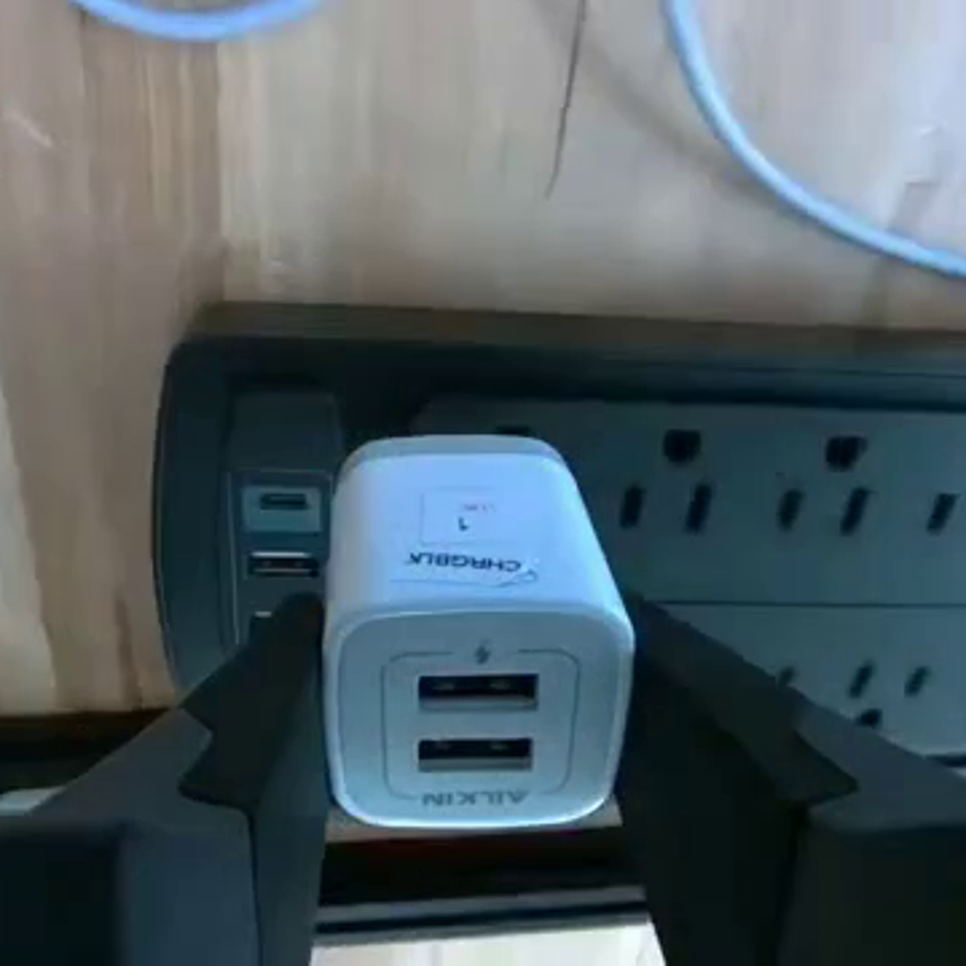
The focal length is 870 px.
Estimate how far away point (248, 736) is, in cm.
6.8
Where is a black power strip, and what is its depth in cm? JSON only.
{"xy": [927, 538], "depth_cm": 16.7}
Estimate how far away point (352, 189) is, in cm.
15.7
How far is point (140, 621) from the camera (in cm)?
20.0
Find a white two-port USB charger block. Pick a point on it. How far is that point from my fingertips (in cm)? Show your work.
Where the fingertips would meet: pixel (475, 635), depth ~ 10.9 cm
White two-port USB charger block: pixel (468, 631), depth ~ 8.4 cm
Forward = object depth - fingertip depth = 8.4 - 10.9 = -2.5 cm
Right of the fingertips ~ -0.3 cm
Down from the fingertips ~ -0.5 cm
Total distance = sqrt(forward**2 + right**2 + down**2) = sqrt((-2.5)**2 + (-0.3)**2 + (-0.5)**2) = 2.6 cm
